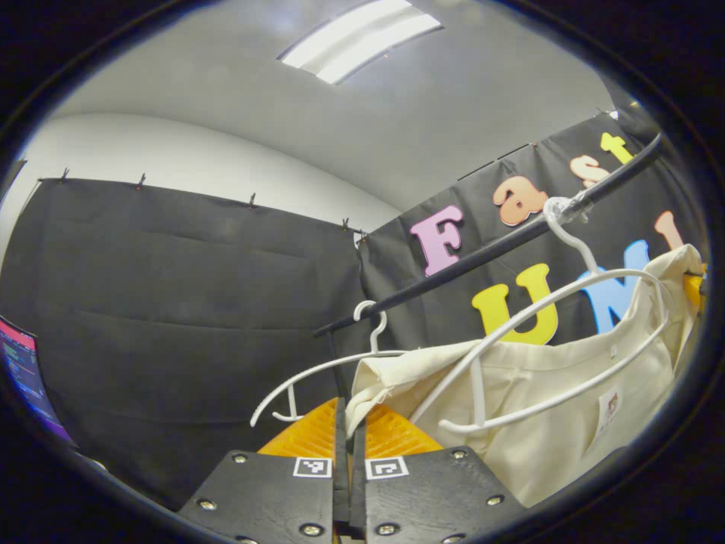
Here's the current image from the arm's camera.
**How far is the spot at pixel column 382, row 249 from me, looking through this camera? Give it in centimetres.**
136.5

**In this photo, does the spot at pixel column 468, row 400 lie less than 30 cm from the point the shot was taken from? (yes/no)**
Yes

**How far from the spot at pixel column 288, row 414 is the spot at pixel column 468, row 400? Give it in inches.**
32.6

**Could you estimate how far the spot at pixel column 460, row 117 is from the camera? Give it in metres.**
1.762

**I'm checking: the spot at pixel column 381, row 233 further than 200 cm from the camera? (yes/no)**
No

